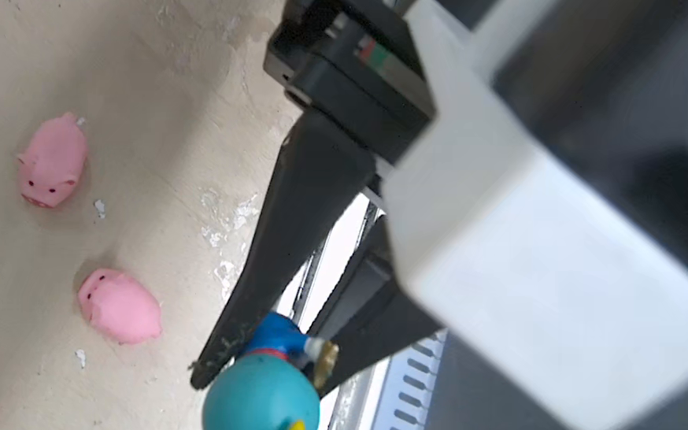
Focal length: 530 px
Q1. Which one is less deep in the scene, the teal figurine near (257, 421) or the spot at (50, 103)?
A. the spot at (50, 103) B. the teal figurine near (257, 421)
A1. B. the teal figurine near (257, 421)

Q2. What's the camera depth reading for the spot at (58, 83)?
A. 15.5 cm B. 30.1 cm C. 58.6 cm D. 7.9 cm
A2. B. 30.1 cm

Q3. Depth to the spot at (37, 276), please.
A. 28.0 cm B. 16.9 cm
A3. A. 28.0 cm

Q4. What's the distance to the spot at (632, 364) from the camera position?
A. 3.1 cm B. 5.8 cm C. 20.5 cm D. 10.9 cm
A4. B. 5.8 cm

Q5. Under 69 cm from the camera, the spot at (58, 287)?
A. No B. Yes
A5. B. Yes

